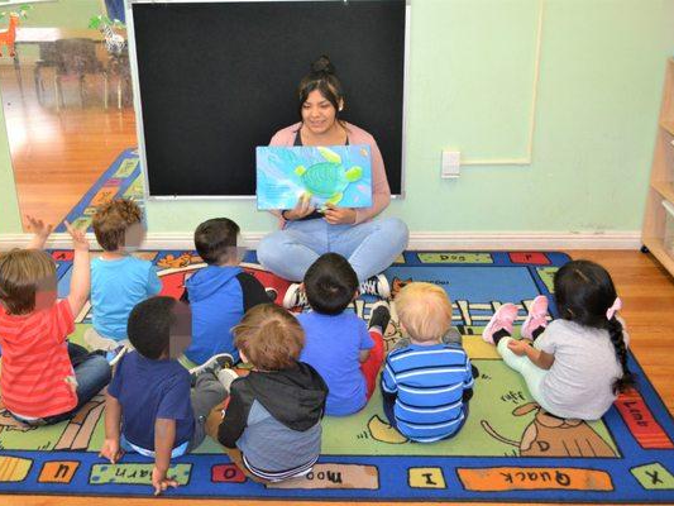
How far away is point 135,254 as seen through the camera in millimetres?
4364

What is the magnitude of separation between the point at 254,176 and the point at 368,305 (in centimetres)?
95

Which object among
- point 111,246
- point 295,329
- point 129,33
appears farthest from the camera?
point 129,33

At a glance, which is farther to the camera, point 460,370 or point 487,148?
point 487,148

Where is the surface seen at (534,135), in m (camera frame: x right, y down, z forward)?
(0.99, -0.59, 4.17)

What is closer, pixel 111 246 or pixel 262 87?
pixel 111 246

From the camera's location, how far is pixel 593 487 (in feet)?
8.67

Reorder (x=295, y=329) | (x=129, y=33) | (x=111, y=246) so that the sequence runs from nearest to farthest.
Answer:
(x=295, y=329), (x=111, y=246), (x=129, y=33)

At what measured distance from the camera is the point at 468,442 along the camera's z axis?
2.86m

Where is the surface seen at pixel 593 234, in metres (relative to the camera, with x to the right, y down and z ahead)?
(1.35, -0.10, 4.37)

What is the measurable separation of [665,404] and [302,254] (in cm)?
165

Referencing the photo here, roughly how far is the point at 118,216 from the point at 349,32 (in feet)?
4.94

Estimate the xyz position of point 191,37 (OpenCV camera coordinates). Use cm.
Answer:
(-70, -103, 394)

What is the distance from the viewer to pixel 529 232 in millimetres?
4367

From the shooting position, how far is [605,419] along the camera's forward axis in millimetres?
2987

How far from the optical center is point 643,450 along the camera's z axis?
9.25ft

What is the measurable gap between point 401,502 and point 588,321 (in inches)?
34.9

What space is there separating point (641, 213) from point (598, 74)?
30.7 inches

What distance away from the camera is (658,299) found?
12.7 ft

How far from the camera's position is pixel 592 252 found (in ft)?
14.3

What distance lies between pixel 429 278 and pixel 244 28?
1.50m

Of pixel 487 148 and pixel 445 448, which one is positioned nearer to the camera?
pixel 445 448

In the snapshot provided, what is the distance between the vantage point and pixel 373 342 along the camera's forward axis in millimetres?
2998
